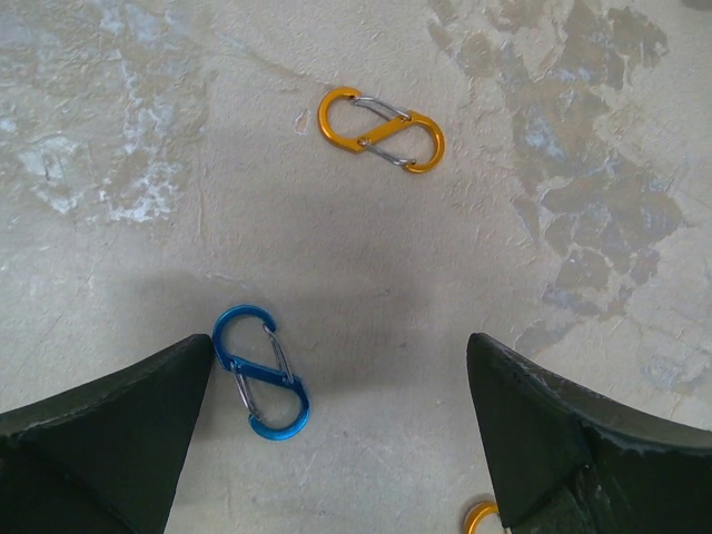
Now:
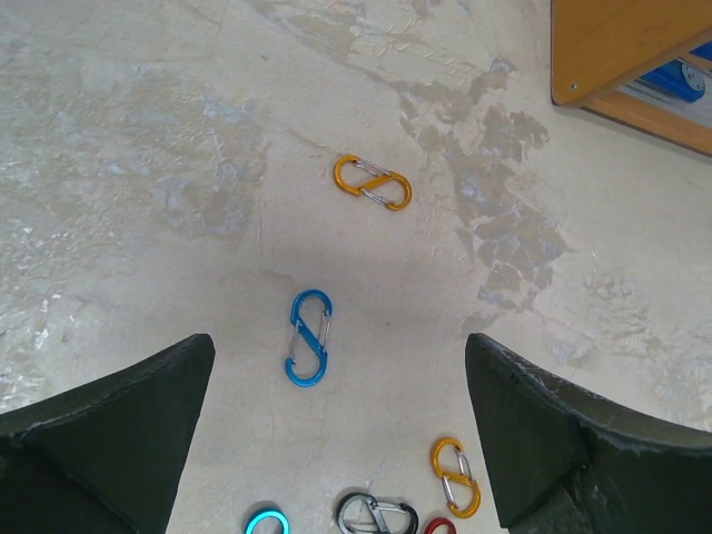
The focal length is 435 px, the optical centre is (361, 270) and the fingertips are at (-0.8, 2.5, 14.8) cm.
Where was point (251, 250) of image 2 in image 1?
[189, 245]
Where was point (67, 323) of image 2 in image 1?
out of view
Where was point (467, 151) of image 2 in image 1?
[536, 75]
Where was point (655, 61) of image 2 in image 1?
out of view
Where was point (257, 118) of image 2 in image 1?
[192, 31]
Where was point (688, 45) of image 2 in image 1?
out of view
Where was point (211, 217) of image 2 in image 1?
[123, 195]
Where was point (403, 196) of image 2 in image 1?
[430, 150]
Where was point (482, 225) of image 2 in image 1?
[554, 191]
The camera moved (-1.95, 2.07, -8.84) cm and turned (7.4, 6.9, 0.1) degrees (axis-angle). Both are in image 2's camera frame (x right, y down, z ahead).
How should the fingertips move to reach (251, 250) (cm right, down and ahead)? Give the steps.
In image 1: (189, 245)
Lens distortion: small
Without the rotation = (189, 245) rotated by (-7.4, -6.9, -0.1) degrees = (125, 302)
Shift in x = 125 - 251 = -126 px
Pixels from centre = 125 - 361 = -236 px
Depth = (focal length * move right - pixels from centre * move ahead) / shift = (435 * (-1.95) - (-236) * (-8.84)) / (-126) = (-848.25 - 2086.24) / (-126) = -2934.49 / (-126) = 23.3 cm
Right of the camera = (x - centre x) * depth / focal length = (251 - 361) * 23.3 / 435 = -5.9 cm
Down from the camera = (y - centre y) * depth / focal length = (250 - 270) * 23.3 / 435 = -1.1 cm
From the fingertips = (right, down, depth) - fingertips = (-5.9, -1.1, 23.3) - (-0.8, 2.5, 14.8) = (-5.1, -3.6, 8.5) cm
Is that point where the fingertips would close? no
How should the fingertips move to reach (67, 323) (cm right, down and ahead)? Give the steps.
In image 1: out of view, so can't triangulate
Estimated depth: about 19.4 cm
Right of the camera: about -13.3 cm
Down from the camera: about 2.4 cm
From the fingertips = (right, down, depth) - fingertips = (-13.3, 2.4, 19.4) - (-0.8, 2.5, 14.8) = (-12.5, -0.1, 4.6) cm
Is that point where the fingertips would close? no
